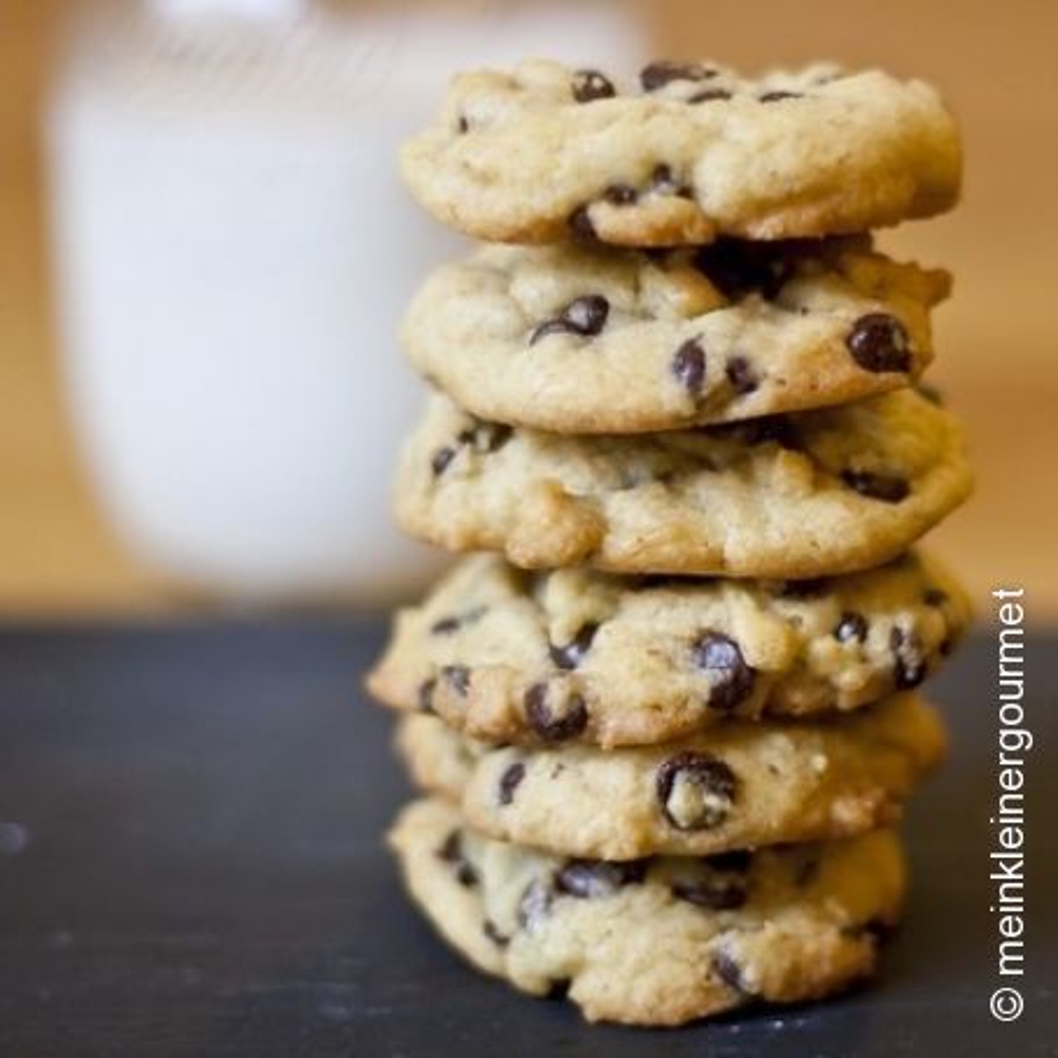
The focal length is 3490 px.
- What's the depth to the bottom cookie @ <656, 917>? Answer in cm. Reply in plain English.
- The z-distance from the camera to the bottom cookie @ <656, 917> is 40.2 cm.
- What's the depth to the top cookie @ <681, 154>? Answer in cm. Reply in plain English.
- The z-distance from the camera to the top cookie @ <681, 154> is 38.1 cm.
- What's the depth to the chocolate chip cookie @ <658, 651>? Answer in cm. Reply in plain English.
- The z-distance from the camera to the chocolate chip cookie @ <658, 651> is 38.9 cm.
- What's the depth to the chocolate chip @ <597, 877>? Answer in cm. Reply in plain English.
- The z-distance from the camera to the chocolate chip @ <597, 877> is 40.3 cm.
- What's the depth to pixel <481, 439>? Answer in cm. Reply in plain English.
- The z-distance from the camera to pixel <481, 439> is 40.8 cm.
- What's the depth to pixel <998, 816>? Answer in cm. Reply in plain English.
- The z-distance from the camera to pixel <998, 816> is 45.2 cm.
